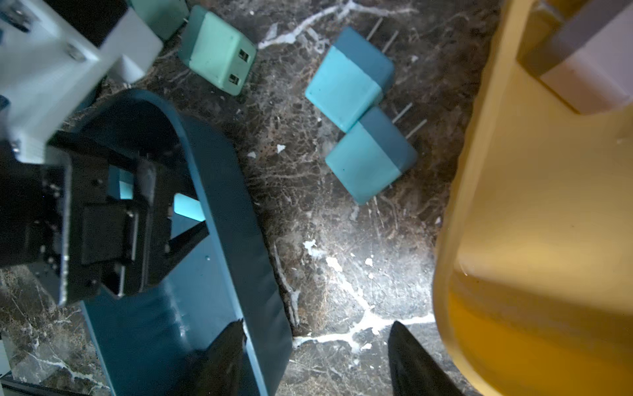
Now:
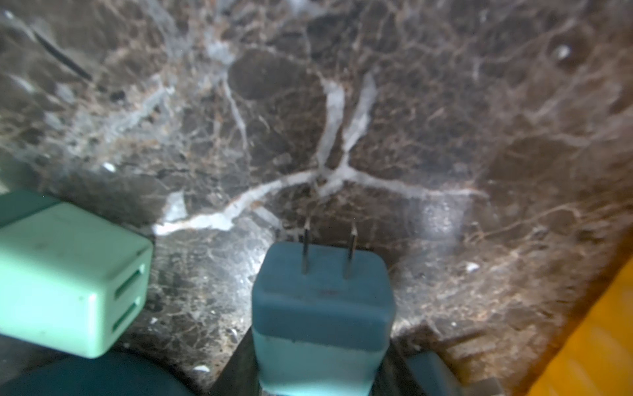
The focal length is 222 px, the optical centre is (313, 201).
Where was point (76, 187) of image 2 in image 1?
[234, 24]
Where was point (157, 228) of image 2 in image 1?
[260, 44]
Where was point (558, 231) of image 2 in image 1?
[462, 30]
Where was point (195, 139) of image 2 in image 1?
out of view
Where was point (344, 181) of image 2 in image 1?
[350, 10]
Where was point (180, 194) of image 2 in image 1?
[276, 24]
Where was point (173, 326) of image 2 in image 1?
[247, 116]
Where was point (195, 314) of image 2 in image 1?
[261, 104]
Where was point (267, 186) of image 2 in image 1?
[315, 16]
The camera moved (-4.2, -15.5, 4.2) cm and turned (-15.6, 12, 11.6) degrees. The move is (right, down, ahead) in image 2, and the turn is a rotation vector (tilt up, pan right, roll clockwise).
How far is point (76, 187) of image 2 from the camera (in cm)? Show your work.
In image 1: (234, 24)
Lens distortion: small, but non-square pixels can throw off triangulation
Estimated depth ≈ 8.1 cm
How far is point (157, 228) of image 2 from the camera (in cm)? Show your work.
In image 1: (260, 44)
Lens distortion: small, but non-square pixels can throw off triangulation
Estimated depth ≈ 8.5 cm
